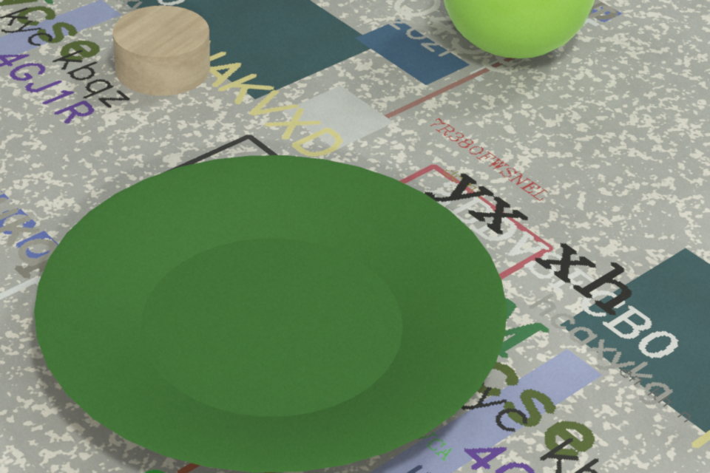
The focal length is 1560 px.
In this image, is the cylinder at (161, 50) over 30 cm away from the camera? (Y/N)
Y
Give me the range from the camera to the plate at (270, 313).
57.7 cm
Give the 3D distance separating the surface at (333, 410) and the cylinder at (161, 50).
21.5 cm
